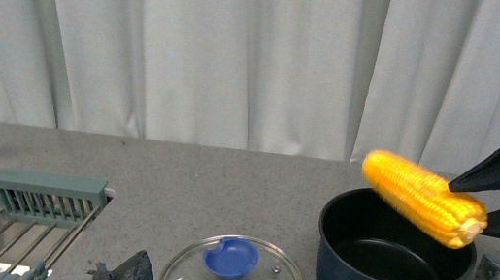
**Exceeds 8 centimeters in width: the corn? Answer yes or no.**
no

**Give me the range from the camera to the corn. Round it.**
around 32 centimeters

